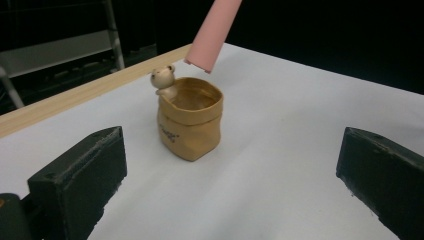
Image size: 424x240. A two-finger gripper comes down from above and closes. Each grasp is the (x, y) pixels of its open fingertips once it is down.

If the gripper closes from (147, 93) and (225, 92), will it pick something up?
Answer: Yes

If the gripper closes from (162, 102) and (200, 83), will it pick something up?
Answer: No

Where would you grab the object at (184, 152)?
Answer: [[147, 94], [225, 95]]

